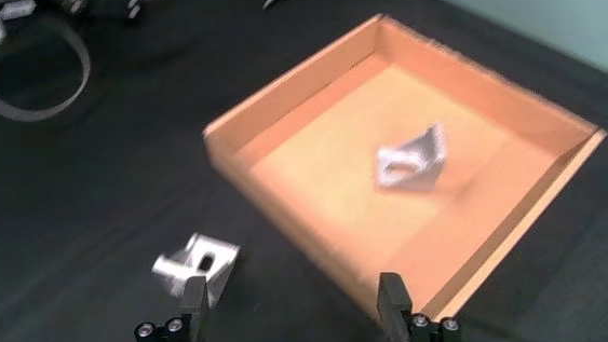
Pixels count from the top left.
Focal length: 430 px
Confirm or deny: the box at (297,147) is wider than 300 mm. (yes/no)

No.

